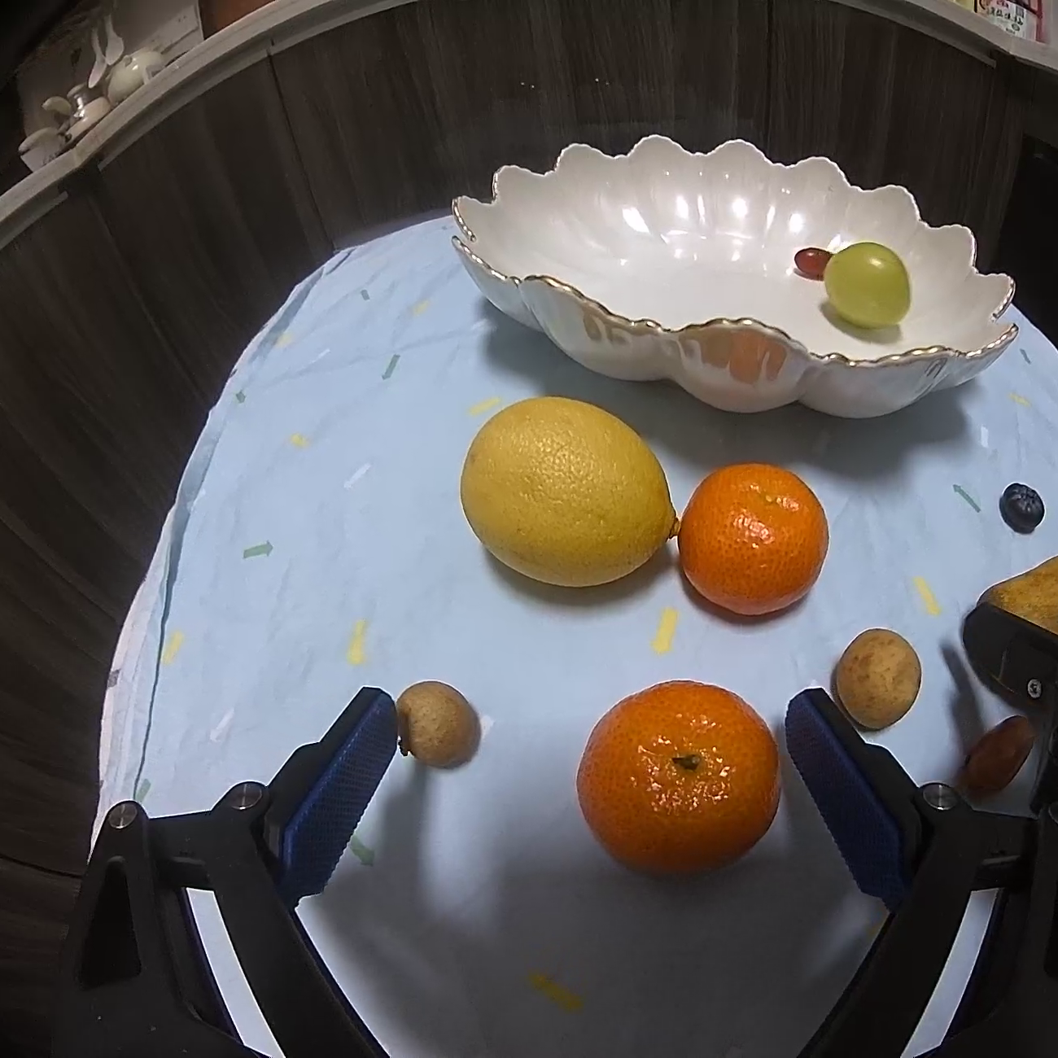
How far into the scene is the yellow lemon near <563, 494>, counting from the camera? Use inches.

4.9 in

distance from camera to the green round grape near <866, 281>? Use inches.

7.4 in

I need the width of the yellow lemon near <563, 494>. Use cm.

5.8 cm

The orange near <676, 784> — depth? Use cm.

9.2 cm

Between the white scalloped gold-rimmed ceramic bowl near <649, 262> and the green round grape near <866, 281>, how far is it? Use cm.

13.5 cm

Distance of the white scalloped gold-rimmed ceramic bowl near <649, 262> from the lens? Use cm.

26.8 cm

